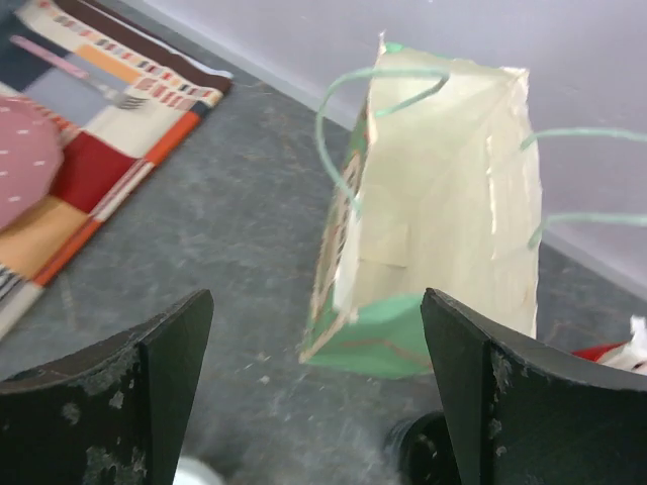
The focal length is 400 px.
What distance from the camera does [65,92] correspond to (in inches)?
20.49

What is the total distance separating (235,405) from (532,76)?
18.58 inches

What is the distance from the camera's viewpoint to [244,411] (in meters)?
0.415

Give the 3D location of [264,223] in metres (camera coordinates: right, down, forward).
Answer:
(-0.072, -0.025, 0.499)

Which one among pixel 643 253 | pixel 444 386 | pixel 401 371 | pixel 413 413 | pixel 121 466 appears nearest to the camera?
pixel 121 466

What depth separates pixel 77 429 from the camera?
6.7cm

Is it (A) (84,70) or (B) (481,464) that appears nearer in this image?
(B) (481,464)

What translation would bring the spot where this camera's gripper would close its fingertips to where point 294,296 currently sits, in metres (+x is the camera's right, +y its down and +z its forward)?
(-0.030, 0.042, 0.321)

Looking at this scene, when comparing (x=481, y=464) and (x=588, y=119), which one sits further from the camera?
(x=588, y=119)

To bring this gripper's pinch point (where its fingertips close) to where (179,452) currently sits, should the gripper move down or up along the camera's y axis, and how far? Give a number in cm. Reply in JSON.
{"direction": "down", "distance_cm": 4.1}

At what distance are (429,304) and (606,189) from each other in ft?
1.550

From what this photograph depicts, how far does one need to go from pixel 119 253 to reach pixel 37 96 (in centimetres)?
25.2

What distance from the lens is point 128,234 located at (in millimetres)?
465

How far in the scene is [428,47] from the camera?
45.1 cm

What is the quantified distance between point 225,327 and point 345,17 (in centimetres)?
39.1

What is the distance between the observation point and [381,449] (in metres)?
0.424

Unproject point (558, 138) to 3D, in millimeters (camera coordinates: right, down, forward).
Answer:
(279, -123, 461)

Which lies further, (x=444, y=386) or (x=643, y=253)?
(x=643, y=253)

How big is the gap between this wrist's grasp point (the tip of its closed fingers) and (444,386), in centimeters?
5.3

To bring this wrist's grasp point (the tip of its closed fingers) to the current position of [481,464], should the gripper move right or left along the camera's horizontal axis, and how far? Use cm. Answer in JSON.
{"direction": "right", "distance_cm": 4.1}

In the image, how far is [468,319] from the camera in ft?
0.358

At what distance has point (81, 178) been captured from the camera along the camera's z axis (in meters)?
0.477

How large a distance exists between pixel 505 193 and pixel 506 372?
22.0cm

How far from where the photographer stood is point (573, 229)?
0.559 metres

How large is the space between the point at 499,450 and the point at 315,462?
0.373 metres

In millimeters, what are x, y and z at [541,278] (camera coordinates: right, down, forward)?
(300, 48, 536)

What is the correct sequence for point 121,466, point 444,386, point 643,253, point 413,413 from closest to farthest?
1. point 121,466
2. point 444,386
3. point 413,413
4. point 643,253
